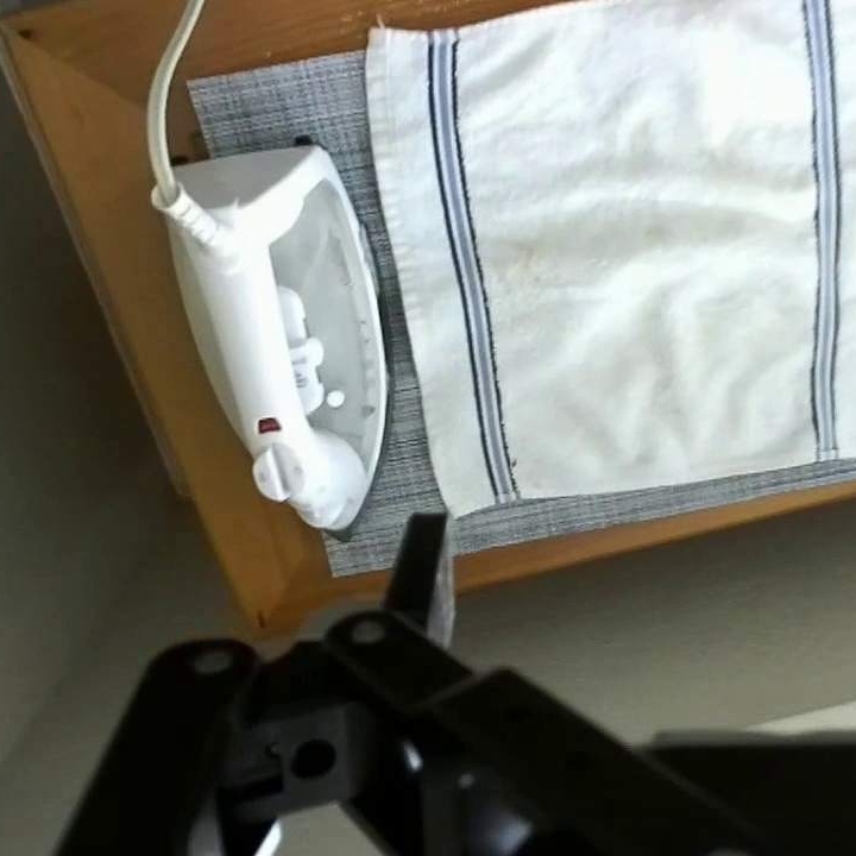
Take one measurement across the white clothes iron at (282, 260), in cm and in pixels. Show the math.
Physical span ≈ 11.0 cm
Edge pixels: (181, 291), (363, 237)
Apparent span = √((363 - 181)² + (291 - 237)²) = 190 px
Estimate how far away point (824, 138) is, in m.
0.533
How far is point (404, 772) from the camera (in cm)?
10.3
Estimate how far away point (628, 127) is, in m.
0.522
